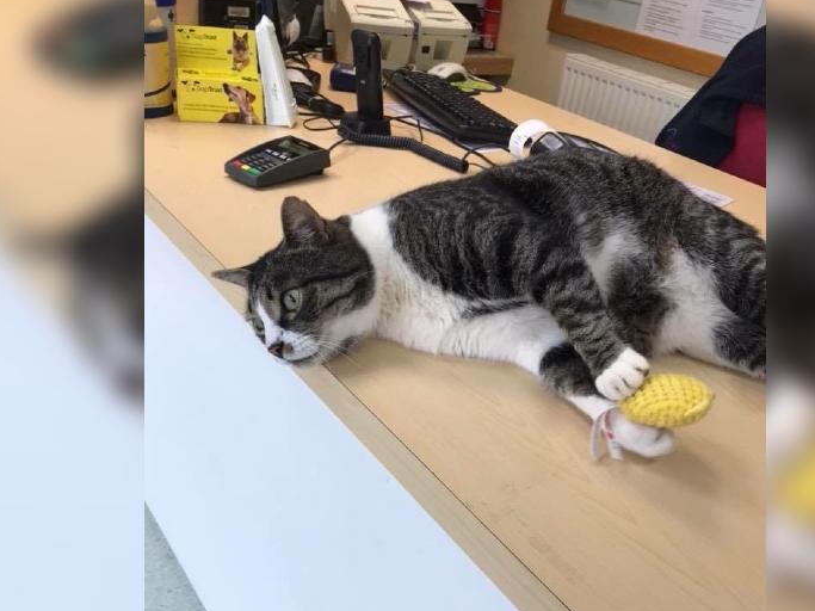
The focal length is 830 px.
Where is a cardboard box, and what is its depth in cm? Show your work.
Position in the image: (218, 97)
Opposite edges: (176, 90), (263, 104)
Size in pixels = √((263 - 176)² + (104 - 90)²) = 88 px
True size ≈ 13.4 cm
Distance from the camera = focal length · true size / size in pixels = 830 · 13.4 / 88 = 126.4 cm
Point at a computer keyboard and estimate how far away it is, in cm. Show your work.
Position in the image: (450, 109)
Opposite edges: (390, 76), (508, 139)
Size in pixels = √((508 - 390)² + (139 - 76)²) = 134 px
True size ≈ 23.0 cm
Distance from the camera = focal length · true size / size in pixels = 830 · 23.0 / 134 = 142.5 cm
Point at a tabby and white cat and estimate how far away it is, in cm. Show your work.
Position in the image: (525, 278)
Opposite edges: (215, 273), (764, 283)
Size in pixels = √((764 - 215)² + (283 - 273)²) = 549 px
True size ≈ 59.9 cm
Distance from the camera = focal length · true size / size in pixels = 830 · 59.9 / 549 = 90.6 cm
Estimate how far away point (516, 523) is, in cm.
65.7
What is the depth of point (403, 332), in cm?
86.8
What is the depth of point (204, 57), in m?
1.258
